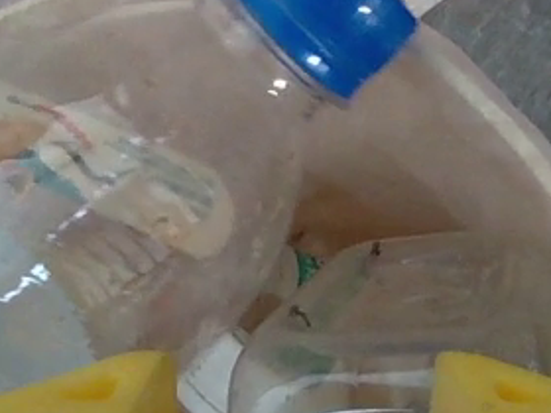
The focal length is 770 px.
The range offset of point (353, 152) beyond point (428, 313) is 3.2 in.
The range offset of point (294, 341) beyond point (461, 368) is 1.8 in.
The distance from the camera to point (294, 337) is 5.3 in.
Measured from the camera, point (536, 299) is 5.1 in away.
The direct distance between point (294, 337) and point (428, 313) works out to 0.9 in.
